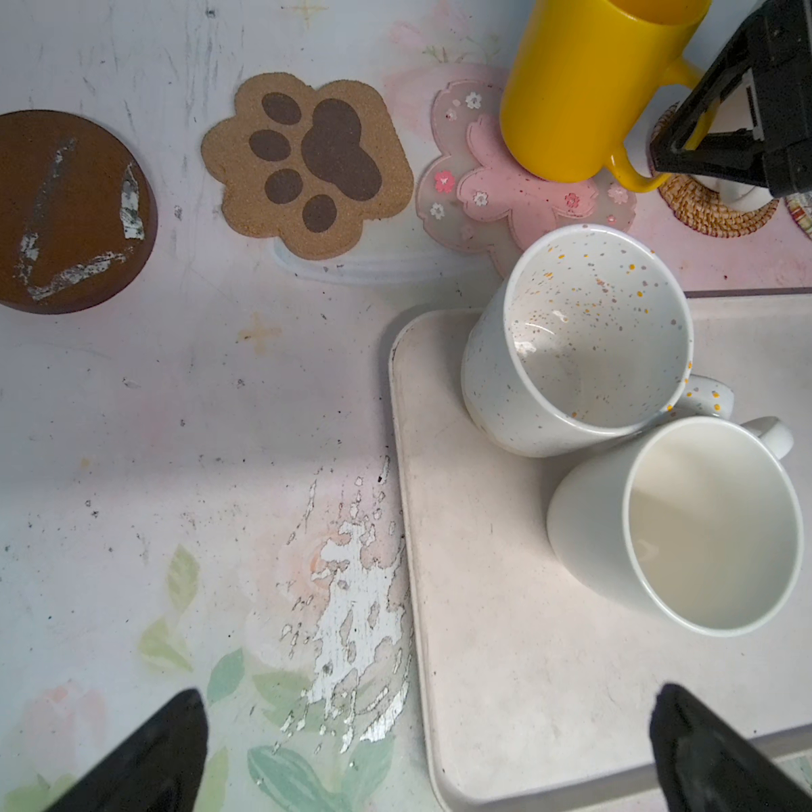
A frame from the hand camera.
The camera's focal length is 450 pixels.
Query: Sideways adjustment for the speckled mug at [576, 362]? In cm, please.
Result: 9.2 cm right
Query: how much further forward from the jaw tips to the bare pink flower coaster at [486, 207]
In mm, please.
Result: 269 mm
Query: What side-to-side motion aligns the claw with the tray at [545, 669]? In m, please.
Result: 0.066 m right
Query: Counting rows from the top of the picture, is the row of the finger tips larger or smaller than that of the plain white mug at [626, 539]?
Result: larger
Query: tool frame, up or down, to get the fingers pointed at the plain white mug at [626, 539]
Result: down
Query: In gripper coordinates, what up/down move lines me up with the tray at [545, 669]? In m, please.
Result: 0.145 m down
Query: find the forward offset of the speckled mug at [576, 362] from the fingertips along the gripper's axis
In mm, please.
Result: 211 mm
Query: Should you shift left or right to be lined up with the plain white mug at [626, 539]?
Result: right
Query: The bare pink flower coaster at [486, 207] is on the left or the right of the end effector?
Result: right
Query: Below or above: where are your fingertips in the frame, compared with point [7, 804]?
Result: above
